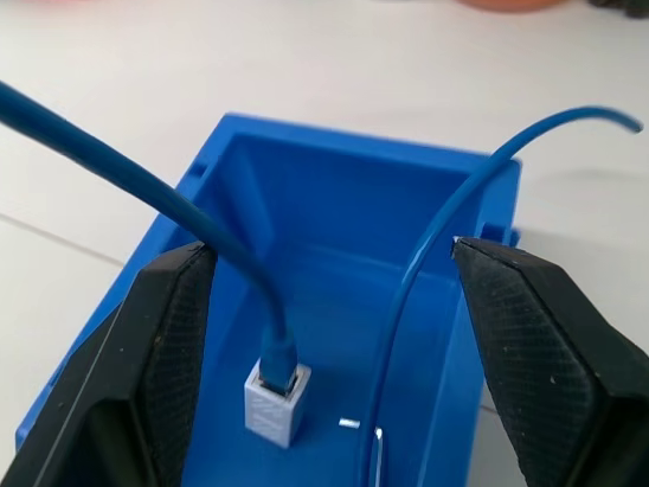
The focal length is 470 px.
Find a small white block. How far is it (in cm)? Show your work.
Location: (274, 414)
Endpoints: (244, 396), (302, 408)
Size in pixels = sqrt((302 - 244)**2 + (408 - 396)**2) = 59 px
Physical size ~ 2.2 cm
Depth = focal length * physical size / size in pixels = 470 * 2.2 / 59 = 17.5 cm
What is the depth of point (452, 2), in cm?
35.6
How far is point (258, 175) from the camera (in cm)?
20.8
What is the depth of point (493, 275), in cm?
8.5
